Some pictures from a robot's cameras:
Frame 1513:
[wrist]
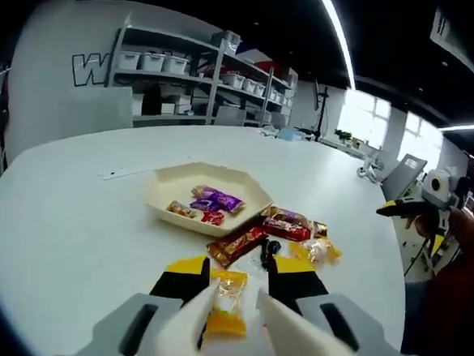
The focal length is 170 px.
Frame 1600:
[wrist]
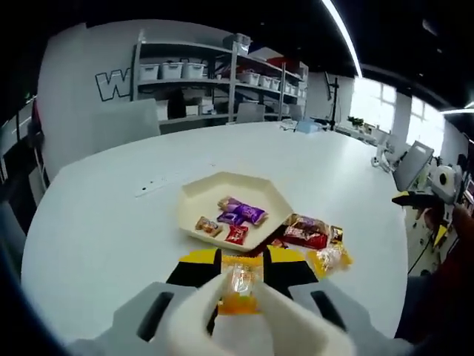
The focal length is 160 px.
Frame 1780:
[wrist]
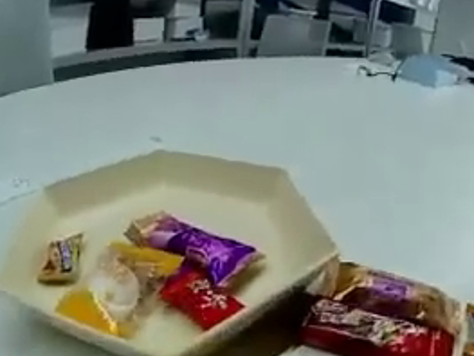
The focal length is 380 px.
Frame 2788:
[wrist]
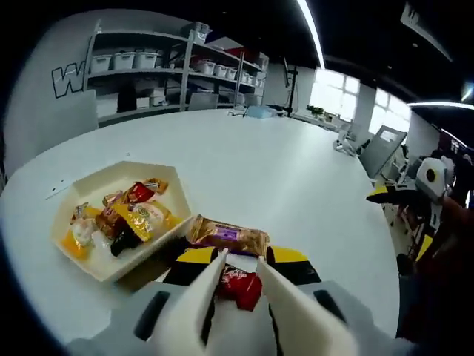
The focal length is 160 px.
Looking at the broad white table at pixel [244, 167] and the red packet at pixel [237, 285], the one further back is the broad white table.
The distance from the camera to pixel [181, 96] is 195.1 cm.
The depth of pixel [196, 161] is 33.1 cm.
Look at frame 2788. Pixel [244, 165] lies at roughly 34.2 cm from the camera.
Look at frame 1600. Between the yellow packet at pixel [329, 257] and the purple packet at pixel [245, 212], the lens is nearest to the yellow packet.
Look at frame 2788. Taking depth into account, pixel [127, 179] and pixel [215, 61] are 350.7 cm apart.
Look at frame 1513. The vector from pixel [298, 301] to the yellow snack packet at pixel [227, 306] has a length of 10.8 cm.
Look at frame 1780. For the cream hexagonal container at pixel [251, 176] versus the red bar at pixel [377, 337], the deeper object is the cream hexagonal container.
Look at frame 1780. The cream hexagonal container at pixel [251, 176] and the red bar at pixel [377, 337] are 16.5 cm apart.
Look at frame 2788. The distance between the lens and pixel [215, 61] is 263.9 cm.
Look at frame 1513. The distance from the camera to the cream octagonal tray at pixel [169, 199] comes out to 26.7 cm.
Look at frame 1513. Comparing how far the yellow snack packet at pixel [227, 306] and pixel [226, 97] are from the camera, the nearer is the yellow snack packet at pixel [227, 306].
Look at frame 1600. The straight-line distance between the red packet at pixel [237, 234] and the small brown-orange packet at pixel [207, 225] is 5.1 cm.
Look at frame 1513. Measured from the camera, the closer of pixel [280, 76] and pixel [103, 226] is pixel [103, 226].
